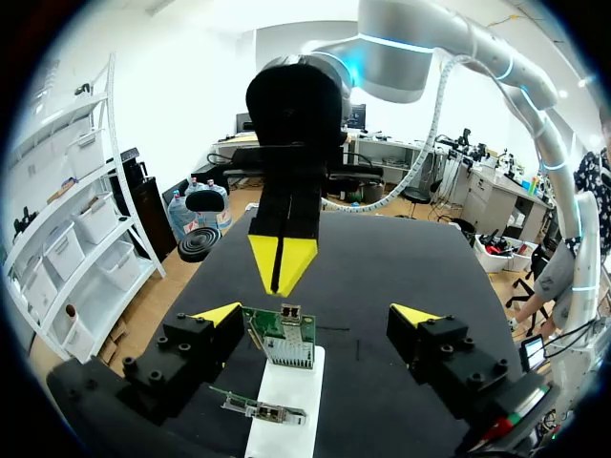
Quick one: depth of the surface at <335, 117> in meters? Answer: 0.122 m from the camera.
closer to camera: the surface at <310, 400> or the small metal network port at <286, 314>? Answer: The closer one is the small metal network port at <286, 314>.
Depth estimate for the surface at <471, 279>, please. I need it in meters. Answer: It's roughly 0.353 m from the lens.
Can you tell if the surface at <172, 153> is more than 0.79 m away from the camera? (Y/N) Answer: Y.
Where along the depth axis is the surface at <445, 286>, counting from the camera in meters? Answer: Roughly 0.346 m.
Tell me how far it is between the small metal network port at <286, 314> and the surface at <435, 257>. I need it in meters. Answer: Around 0.416 m.
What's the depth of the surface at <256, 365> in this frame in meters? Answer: Roughly 0.233 m from the viewpoint.
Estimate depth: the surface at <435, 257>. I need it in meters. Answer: 0.422 m from the camera.
